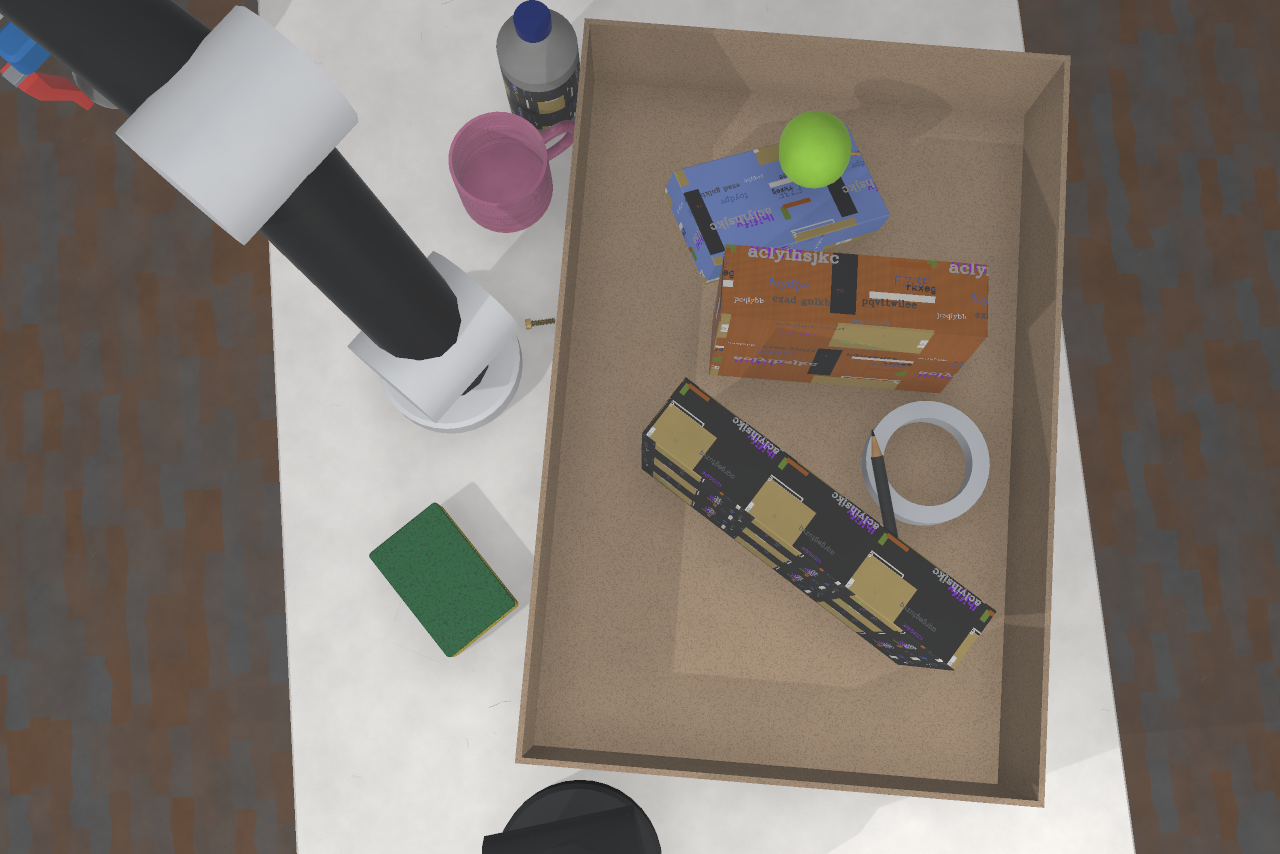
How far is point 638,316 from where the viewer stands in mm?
1191

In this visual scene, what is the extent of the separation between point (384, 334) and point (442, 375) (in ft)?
0.23

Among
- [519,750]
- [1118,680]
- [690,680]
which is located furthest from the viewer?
[1118,680]

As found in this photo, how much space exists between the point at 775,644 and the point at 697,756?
115mm

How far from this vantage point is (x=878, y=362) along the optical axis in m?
1.10

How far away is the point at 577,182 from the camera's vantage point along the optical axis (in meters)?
1.11

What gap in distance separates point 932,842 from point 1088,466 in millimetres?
852

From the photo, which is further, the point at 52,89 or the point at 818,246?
the point at 818,246

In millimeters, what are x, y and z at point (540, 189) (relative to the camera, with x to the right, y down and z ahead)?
(-85, -202, 1148)

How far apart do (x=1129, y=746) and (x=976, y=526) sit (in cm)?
78.7

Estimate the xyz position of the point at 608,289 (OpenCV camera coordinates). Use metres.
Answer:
(-0.028, -0.122, 1.195)

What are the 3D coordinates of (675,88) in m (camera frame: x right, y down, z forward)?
(0.032, -0.307, 1.224)

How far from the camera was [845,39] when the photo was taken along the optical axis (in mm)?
1107

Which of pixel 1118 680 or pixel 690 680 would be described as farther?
pixel 1118 680

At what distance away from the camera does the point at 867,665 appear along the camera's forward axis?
1144 millimetres

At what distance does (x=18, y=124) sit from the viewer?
1910 millimetres

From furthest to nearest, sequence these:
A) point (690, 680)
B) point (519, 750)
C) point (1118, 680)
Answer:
1. point (1118, 680)
2. point (690, 680)
3. point (519, 750)

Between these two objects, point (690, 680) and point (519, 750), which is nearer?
point (519, 750)

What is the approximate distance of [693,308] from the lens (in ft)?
3.91

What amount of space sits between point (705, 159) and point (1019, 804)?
606mm

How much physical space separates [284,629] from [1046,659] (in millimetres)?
1106

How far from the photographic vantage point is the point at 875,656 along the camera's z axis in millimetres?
1146

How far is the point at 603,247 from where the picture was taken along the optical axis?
1.20 m
